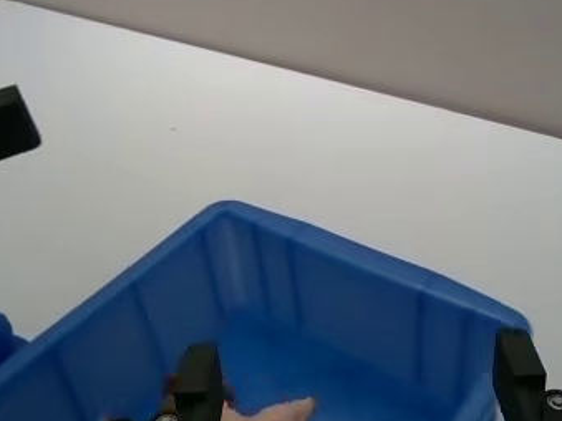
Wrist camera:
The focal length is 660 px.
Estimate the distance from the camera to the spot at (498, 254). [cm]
40.4 centimeters

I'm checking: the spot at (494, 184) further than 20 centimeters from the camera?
yes

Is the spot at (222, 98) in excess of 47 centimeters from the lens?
yes

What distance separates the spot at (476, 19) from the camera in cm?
48.9 centimeters

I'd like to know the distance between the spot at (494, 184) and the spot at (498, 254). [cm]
7.1 centimeters

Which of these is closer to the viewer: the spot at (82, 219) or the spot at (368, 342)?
the spot at (368, 342)

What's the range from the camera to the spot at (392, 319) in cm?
31.3 centimeters

